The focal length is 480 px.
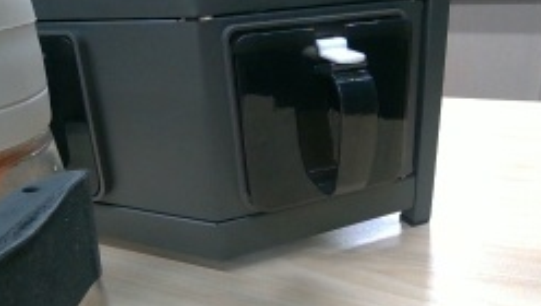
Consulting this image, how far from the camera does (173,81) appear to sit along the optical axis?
114mm

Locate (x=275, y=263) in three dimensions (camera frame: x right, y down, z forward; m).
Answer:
(0.002, 0.031, 0.134)

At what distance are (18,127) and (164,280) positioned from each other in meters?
0.077

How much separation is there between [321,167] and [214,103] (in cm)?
3.2

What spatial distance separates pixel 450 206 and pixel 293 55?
8.5cm

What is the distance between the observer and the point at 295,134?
0.119 metres

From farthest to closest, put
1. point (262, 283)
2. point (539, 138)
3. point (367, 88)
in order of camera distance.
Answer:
point (539, 138) > point (262, 283) > point (367, 88)

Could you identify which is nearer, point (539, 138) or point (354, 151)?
point (354, 151)

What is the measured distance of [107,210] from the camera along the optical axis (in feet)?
0.466

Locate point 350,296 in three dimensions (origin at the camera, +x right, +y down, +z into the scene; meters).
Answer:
(0.020, 0.036, 0.119)

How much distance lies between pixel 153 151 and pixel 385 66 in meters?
0.064

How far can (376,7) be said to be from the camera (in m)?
0.121

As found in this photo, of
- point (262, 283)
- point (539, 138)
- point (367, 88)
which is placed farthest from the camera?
point (539, 138)

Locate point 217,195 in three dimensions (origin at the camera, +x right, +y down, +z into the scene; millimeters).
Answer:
(-14, 11, 121)

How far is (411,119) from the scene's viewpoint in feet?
0.449

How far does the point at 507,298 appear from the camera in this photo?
11.5cm

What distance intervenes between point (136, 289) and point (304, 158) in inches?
2.22

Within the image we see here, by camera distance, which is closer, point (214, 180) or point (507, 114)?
point (214, 180)

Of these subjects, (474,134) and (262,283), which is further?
(474,134)

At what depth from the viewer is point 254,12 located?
0.358 feet

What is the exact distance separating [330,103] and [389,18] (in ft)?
0.100

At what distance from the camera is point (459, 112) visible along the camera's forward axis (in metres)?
0.261

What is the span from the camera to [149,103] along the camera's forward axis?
0.119 m
